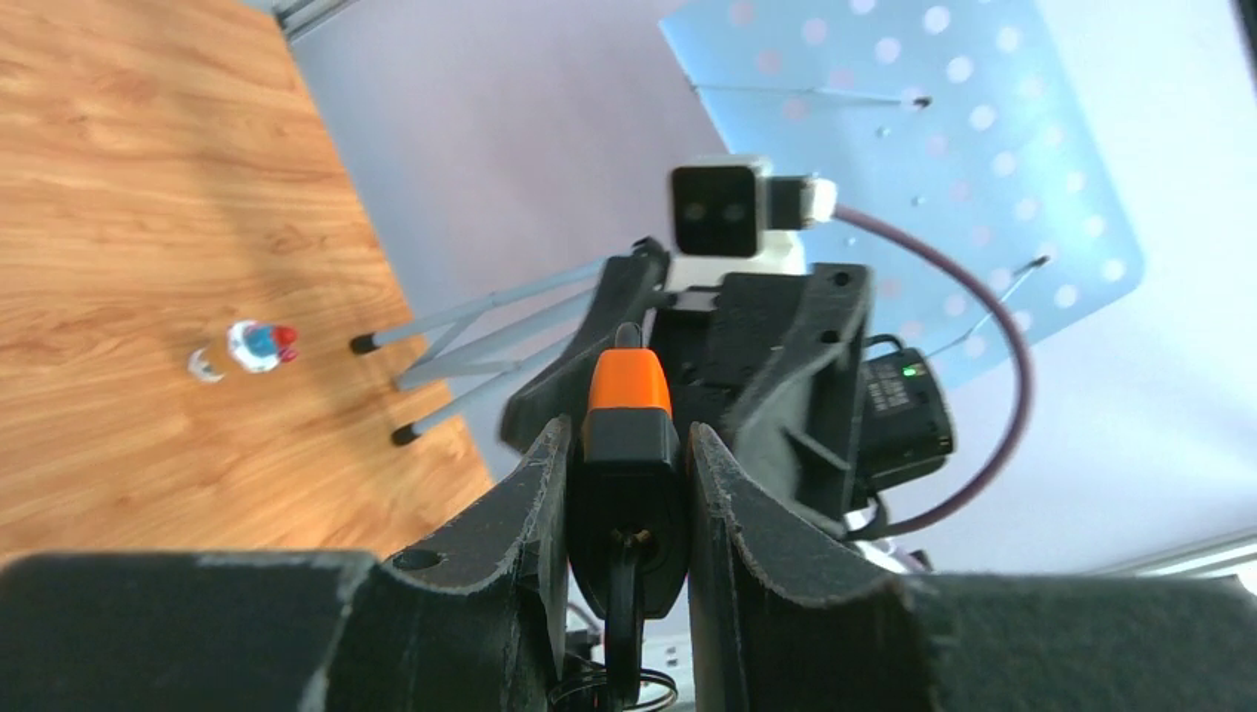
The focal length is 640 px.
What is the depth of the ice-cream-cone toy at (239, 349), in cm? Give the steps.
True size: about 8.4 cm
Opposite edges: (188, 359), (296, 338)
Size in the image = sqrt((296 - 188)^2 + (359 - 338)^2) = 110 px
Depth = focal length * true size / size in the image = 640 * 8.4 / 110 = 48.9 cm
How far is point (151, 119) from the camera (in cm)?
51.9
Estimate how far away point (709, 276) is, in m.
0.280
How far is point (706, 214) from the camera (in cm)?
28.0
